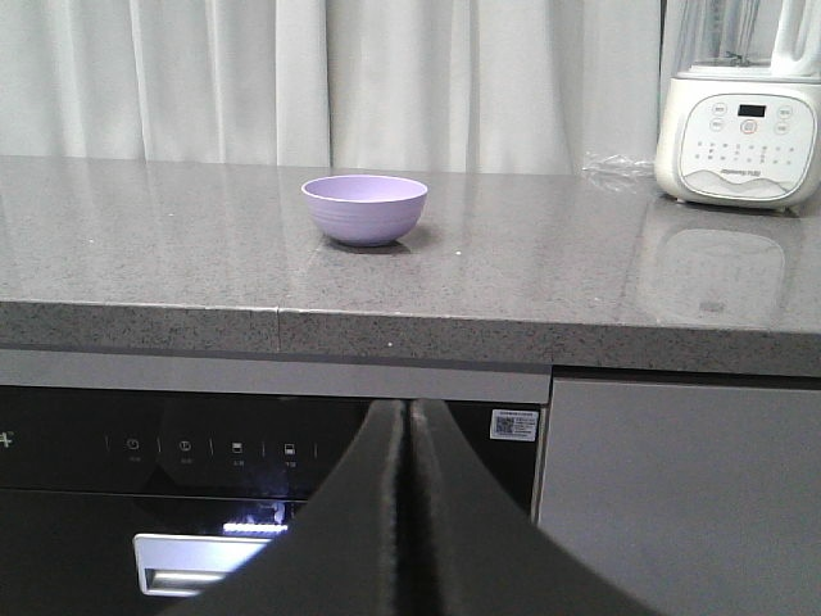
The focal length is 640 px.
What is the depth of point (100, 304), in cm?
51.4
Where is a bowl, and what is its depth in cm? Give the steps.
Location: (363, 211)
Opposite edges: (309, 210), (421, 210)
Apparent span = 421 − 309 = 112 px
True span ≈ 11.3 cm
Distance from the camera = focal length × true span / apparent span = 640 × 11.3 / 112 = 64.6 cm
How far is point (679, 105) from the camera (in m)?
0.846
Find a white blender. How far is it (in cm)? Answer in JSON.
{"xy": [739, 144], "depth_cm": 80.5}
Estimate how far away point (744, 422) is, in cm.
53.7
